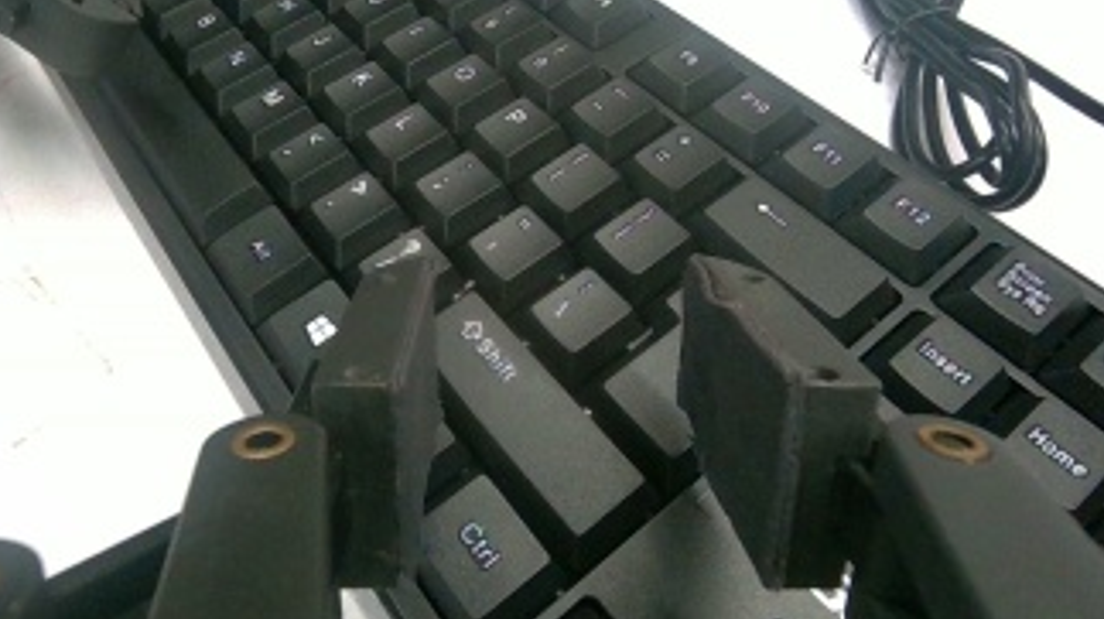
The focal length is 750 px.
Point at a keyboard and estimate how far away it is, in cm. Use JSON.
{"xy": [398, 90], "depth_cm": 16.7}
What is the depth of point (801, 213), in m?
0.138
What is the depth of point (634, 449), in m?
0.120
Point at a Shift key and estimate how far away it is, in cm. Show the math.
Pixel: (569, 477)
Edges: (486, 462), (569, 396)
Size in the image = √((569 − 486)² + (462 − 396)²) = 106 px
Physical size ≈ 1.7 cm
Depth = focal length × physical size / size in the image = 750 × 1.7 / 106 = 12.0 cm
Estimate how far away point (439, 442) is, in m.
0.121
